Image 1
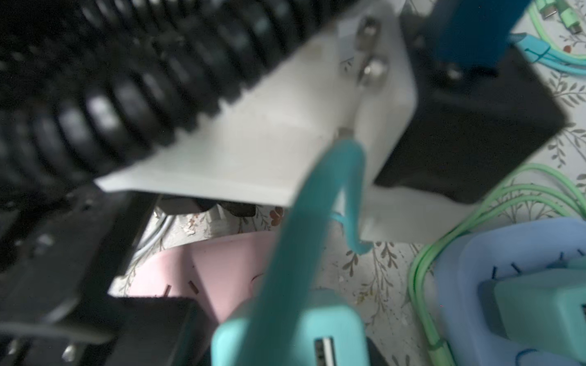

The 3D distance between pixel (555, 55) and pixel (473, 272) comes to 18 cm.
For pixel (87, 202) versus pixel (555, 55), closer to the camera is pixel (87, 202).
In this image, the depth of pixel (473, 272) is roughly 15 cm.
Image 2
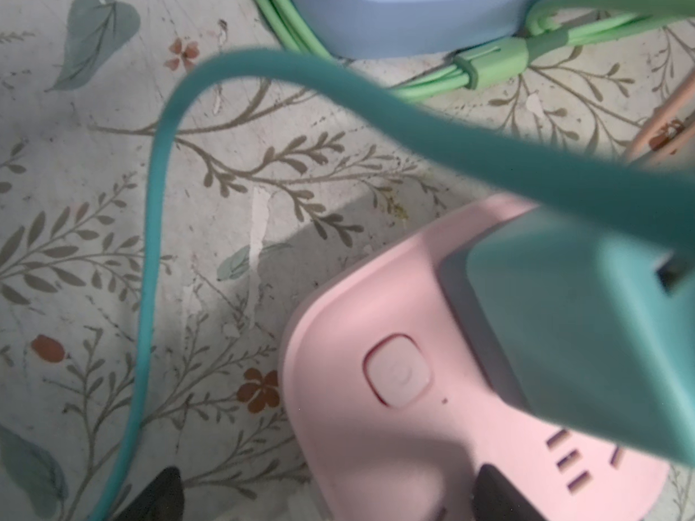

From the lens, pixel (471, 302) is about 10 cm away.
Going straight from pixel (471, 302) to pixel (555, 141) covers 9 cm.
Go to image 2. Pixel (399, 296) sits 10 cm from the camera.
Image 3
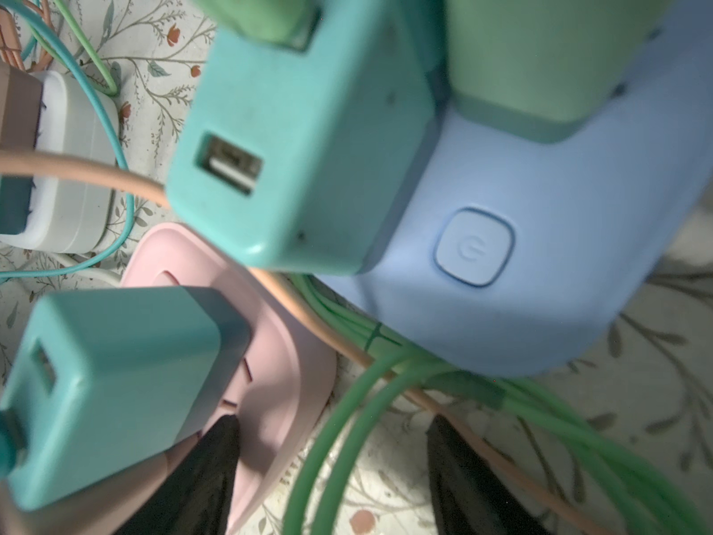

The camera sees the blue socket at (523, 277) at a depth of 7 cm.
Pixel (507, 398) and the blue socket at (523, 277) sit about 4 cm from each other.
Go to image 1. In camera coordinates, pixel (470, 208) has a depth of 6 cm.
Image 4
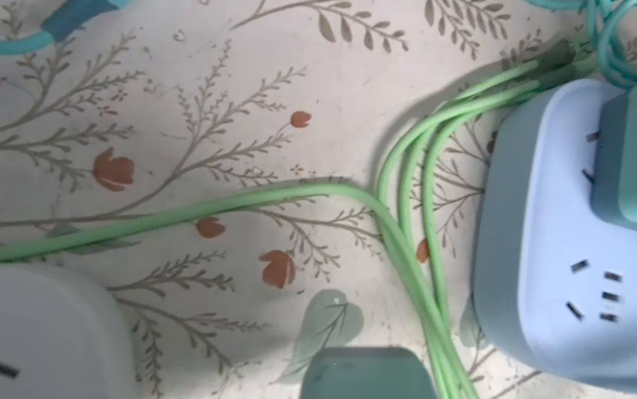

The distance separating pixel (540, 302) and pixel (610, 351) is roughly 3 cm.
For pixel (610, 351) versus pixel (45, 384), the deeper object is pixel (610, 351).
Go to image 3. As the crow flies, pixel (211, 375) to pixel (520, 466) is 9 cm.
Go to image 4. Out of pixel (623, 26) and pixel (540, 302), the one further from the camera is pixel (623, 26).
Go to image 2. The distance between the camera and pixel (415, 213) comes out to 13 cm.
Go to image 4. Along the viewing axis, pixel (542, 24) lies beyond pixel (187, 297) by 4 cm.
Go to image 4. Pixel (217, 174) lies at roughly 15 cm from the camera.
